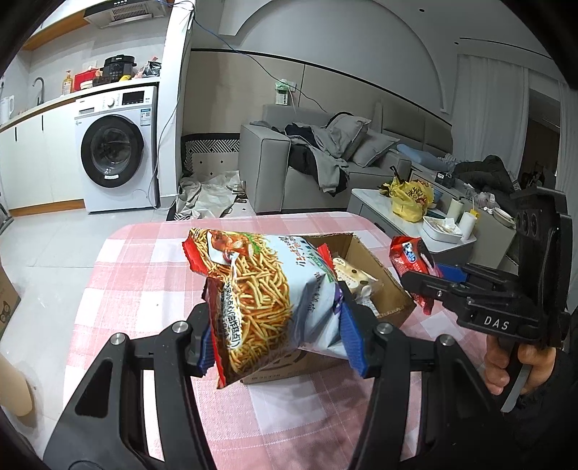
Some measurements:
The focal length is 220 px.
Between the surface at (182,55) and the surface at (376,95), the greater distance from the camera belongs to the surface at (376,95).
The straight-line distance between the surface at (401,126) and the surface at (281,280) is 3.96 m.
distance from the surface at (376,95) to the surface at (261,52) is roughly 1.81 m
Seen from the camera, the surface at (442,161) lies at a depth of 2.81 m.
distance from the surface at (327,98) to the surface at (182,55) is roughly 1.97 m
